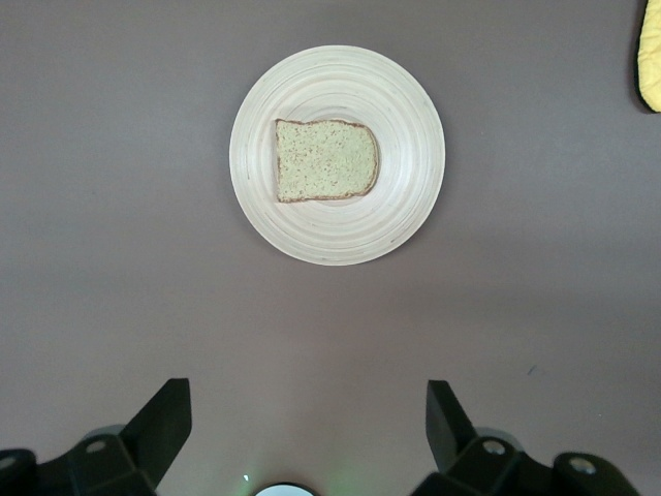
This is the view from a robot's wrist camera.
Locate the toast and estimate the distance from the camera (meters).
column 325, row 160, 0.57 m
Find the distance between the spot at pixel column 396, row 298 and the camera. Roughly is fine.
0.63 m
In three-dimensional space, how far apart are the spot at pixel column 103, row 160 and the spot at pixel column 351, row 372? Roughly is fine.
0.52 m
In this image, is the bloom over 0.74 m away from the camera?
Not found
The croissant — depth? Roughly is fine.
Not found
